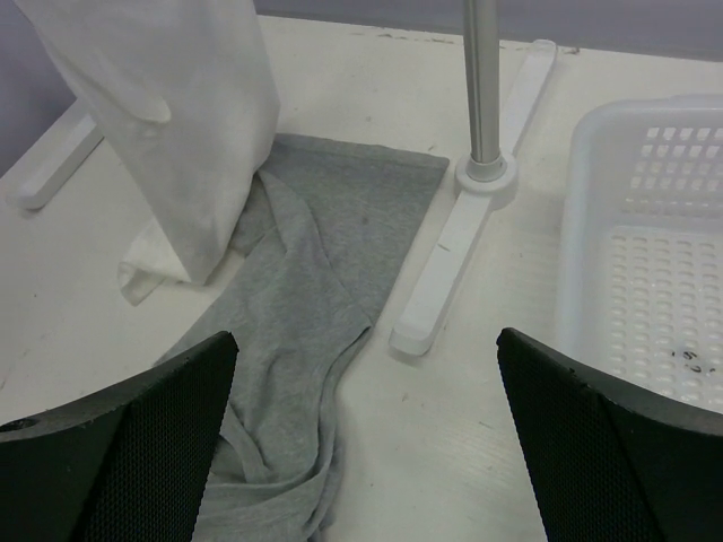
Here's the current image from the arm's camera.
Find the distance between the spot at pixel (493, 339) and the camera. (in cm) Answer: The depth is 35.6cm.
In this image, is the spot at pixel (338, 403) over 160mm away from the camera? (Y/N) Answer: Y
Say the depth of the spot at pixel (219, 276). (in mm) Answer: I'd say 445mm.
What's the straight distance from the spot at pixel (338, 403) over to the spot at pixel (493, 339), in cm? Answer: They're about 13.5cm apart.
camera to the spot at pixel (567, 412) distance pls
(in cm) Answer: Approximately 9.8cm.
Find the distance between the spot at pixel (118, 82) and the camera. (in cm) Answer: It's 30.3cm away.
